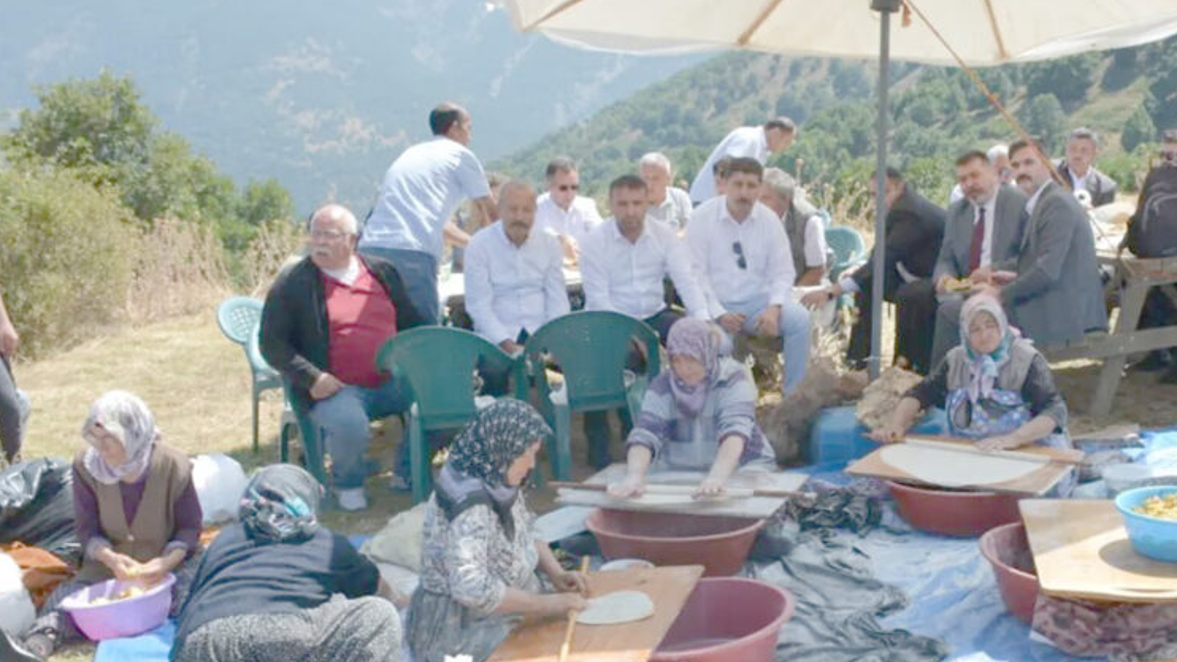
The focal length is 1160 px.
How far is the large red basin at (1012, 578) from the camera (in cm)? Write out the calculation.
Edges: (1000, 525), (1025, 624)
Real span ≈ 35.7 cm
Span in pixels = √((1025 - 1000)² + (624 - 525)²) = 102 px
Distance from the camera = focal length × real span / span in pixels = 1160 × 35.7 / 102 = 406.0 cm
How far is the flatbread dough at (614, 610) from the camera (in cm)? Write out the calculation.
Edges: (576, 615), (654, 607)
Real span ≈ 24.1 cm
Span in pixels = √((654 - 576)² + (615 - 607)²) = 78 px
Distance from the camera = focal length × real span / span in pixels = 1160 × 24.1 / 78 = 358.4 cm
